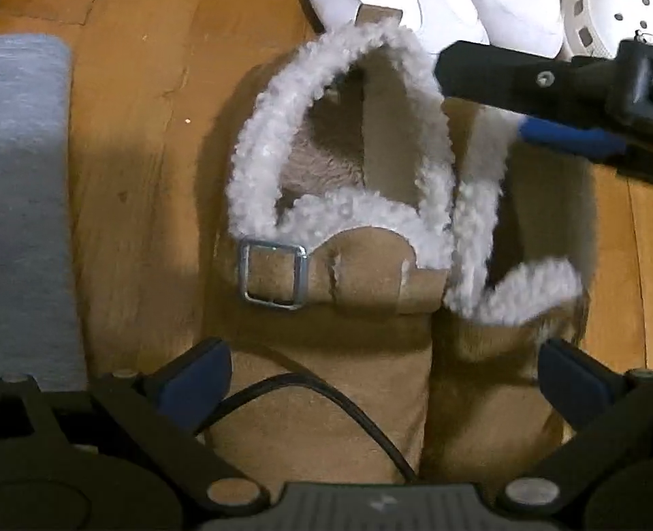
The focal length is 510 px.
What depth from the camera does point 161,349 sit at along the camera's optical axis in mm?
251

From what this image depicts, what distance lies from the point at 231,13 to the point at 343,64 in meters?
0.15

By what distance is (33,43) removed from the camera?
234 millimetres

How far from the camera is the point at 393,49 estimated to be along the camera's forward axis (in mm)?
204

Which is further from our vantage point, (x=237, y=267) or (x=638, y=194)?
(x=638, y=194)

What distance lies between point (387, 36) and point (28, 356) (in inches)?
8.40

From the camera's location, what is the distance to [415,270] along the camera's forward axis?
0.615ft

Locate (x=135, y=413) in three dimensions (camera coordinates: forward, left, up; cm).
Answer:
(8.6, 3.5, -2.7)

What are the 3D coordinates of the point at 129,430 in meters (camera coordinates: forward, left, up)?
(0.080, 0.034, -0.028)

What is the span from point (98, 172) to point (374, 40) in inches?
6.41

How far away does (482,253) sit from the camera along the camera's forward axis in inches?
8.11

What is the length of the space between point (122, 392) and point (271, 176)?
4.45 inches

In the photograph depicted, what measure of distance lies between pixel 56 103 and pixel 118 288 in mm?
104

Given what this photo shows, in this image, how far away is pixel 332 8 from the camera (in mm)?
286

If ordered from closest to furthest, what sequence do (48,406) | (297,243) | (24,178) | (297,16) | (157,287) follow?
(48,406), (297,243), (24,178), (157,287), (297,16)

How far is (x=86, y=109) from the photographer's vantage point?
257 mm

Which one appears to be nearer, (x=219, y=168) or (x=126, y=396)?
(x=126, y=396)

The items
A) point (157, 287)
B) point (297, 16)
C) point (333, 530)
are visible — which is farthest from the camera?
point (297, 16)

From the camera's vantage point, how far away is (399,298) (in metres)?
0.18

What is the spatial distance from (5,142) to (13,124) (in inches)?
0.43

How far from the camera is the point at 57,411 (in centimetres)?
8.6

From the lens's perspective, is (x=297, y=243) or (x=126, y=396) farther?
(x=297, y=243)

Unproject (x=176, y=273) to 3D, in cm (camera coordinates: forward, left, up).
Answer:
(26.2, 8.0, -0.5)
